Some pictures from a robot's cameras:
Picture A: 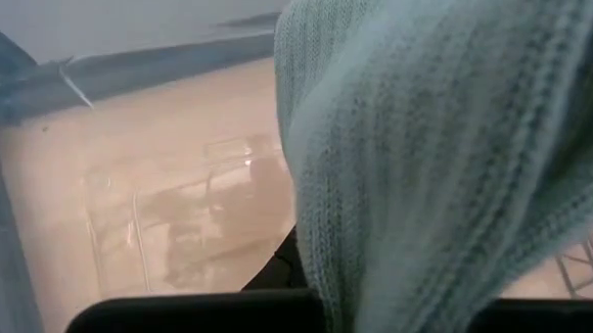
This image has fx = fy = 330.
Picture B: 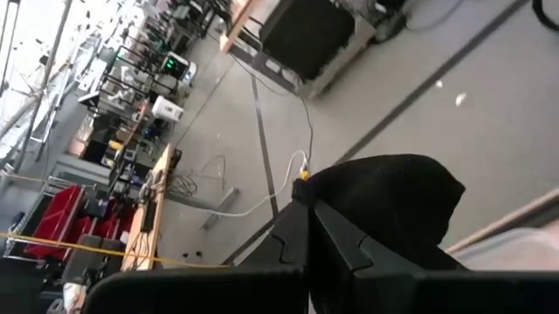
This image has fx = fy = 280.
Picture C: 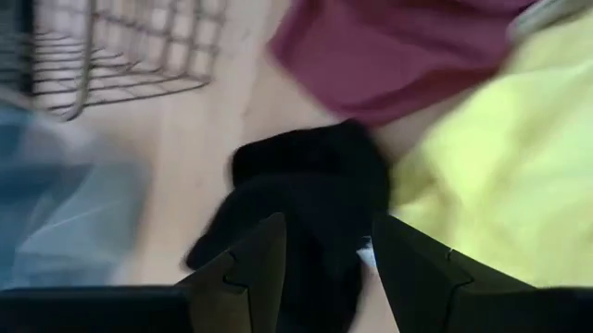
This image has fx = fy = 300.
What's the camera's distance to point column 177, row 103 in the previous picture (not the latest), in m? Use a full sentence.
The camera sees point column 177, row 103 in the previous picture (not the latest) at a depth of 5.707 meters.

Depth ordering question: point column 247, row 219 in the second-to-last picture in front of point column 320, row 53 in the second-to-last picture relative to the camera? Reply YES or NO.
NO.

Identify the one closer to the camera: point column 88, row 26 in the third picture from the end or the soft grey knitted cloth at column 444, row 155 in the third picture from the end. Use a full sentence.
Of point column 88, row 26 in the third picture from the end and the soft grey knitted cloth at column 444, row 155 in the third picture from the end, nearest the camera position is the soft grey knitted cloth at column 444, row 155 in the third picture from the end.

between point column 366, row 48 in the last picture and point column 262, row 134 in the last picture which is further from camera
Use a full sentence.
Comparing how far point column 366, row 48 in the last picture and point column 262, row 134 in the last picture are from the camera, the farther is point column 262, row 134 in the last picture.

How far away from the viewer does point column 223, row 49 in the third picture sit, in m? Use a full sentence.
The picture puts point column 223, row 49 in the third picture at a depth of 0.252 meters.

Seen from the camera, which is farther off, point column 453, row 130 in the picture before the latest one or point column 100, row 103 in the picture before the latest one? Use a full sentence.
Of point column 453, row 130 in the picture before the latest one and point column 100, row 103 in the picture before the latest one, the more distant from the viewpoint is point column 100, row 103 in the picture before the latest one.

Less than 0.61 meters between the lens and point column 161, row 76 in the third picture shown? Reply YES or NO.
YES.

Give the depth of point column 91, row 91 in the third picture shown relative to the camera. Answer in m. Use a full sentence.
The distance between the lens and point column 91, row 91 in the third picture shown is 0.331 meters.

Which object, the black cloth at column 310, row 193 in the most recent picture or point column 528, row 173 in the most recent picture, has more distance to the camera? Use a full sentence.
Depth comparison of the black cloth at column 310, row 193 in the most recent picture and point column 528, row 173 in the most recent picture: the farther is the black cloth at column 310, row 193 in the most recent picture.

